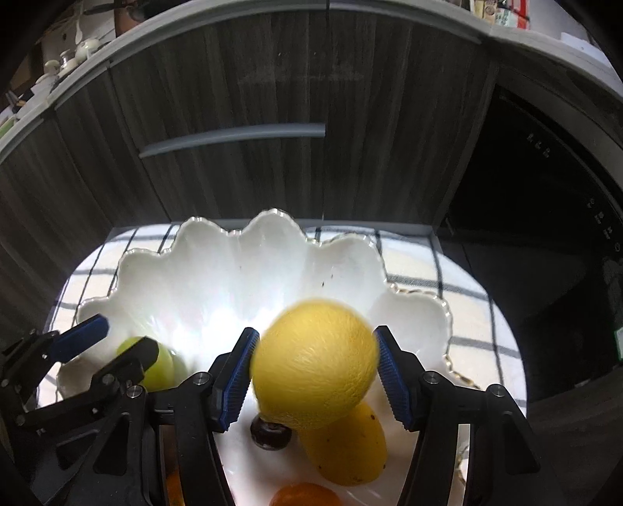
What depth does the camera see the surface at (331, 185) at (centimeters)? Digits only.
68.0

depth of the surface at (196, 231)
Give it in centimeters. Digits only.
16.3

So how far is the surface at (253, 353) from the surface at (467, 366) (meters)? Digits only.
0.180

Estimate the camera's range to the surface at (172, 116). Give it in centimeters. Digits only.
47.2

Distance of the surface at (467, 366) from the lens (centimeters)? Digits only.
16.7

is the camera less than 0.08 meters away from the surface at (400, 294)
no

